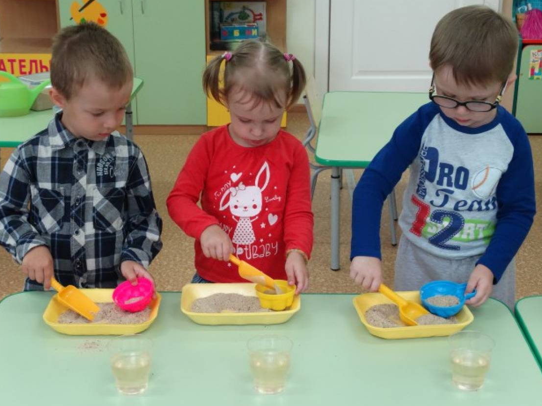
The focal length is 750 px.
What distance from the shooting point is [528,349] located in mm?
1211

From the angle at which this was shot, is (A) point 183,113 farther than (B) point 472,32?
Yes

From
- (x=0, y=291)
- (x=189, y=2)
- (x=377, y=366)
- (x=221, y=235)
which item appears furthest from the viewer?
(x=189, y=2)

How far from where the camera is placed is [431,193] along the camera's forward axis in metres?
1.52

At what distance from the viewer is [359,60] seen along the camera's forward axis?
487 centimetres

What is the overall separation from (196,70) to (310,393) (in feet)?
11.6

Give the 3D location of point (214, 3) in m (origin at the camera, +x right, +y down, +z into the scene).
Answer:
(-0.35, -1.23, 4.65)

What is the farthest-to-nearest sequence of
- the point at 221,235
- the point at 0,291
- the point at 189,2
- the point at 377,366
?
1. the point at 189,2
2. the point at 0,291
3. the point at 221,235
4. the point at 377,366

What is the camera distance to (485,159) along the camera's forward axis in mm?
1451

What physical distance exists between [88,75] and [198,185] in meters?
0.35

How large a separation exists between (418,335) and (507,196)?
0.39m

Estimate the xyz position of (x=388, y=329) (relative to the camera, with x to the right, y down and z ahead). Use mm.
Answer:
(190, 204, 1220)

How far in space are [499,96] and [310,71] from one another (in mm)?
3463

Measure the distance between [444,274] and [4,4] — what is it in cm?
388

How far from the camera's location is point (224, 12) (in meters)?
4.69

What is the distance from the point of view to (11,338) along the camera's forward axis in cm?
123

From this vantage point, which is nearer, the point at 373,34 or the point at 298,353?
the point at 298,353

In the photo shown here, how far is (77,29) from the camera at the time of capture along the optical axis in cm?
144

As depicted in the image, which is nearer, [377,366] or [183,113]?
[377,366]

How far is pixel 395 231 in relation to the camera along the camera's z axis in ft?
10.6

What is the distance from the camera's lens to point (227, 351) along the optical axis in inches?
47.1

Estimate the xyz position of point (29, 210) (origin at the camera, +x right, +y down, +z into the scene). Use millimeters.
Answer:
(-481, 15, 1497)

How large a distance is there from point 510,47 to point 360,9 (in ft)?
11.7
